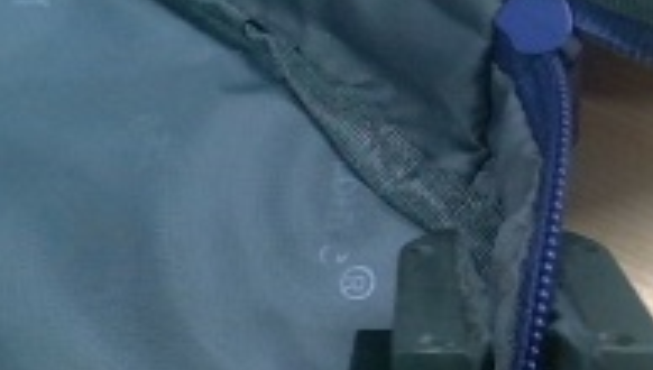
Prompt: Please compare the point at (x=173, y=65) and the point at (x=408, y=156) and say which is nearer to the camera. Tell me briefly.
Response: The point at (x=408, y=156) is closest.

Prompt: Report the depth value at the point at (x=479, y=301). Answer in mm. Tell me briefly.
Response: Maybe 89 mm.

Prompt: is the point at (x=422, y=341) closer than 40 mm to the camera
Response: Nope

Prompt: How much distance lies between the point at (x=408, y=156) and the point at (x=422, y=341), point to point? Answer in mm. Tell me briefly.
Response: Around 71 mm.

